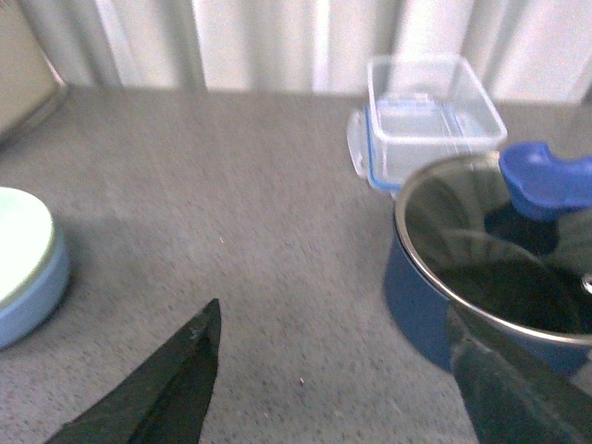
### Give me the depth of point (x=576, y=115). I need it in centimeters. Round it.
58 cm.

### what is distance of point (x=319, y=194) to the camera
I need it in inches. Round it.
20 in.

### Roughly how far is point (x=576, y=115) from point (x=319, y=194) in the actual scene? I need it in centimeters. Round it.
44 cm.

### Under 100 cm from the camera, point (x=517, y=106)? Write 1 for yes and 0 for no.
1

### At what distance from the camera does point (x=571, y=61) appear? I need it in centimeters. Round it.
52 cm.

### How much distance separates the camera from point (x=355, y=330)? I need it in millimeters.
329 mm.

